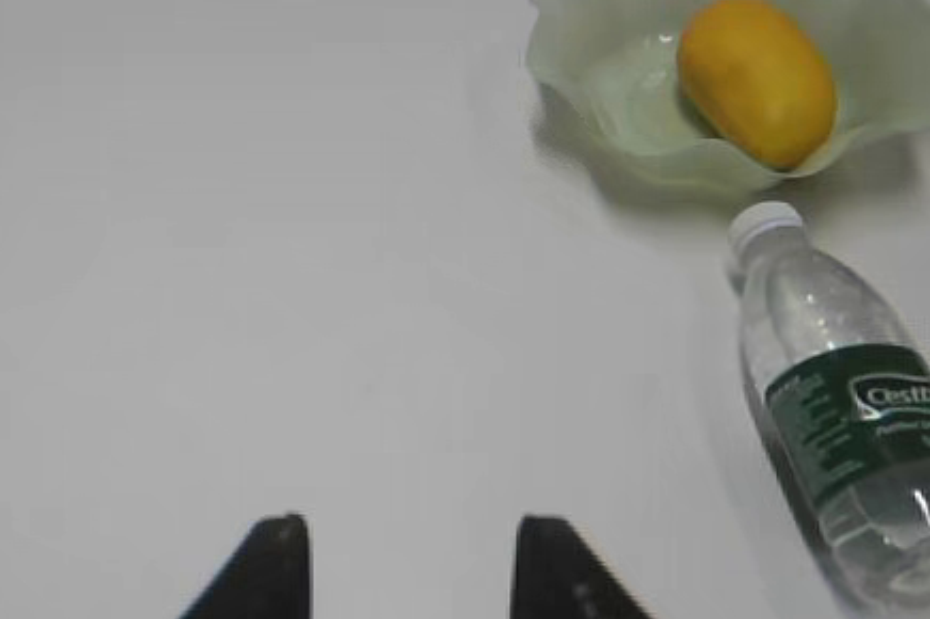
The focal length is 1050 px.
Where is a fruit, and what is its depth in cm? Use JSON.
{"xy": [751, 71], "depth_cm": 51.9}
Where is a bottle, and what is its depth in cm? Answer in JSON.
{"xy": [907, 500], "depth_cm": 34.0}
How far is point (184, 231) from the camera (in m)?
0.530
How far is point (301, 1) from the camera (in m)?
0.681
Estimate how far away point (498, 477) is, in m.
0.418
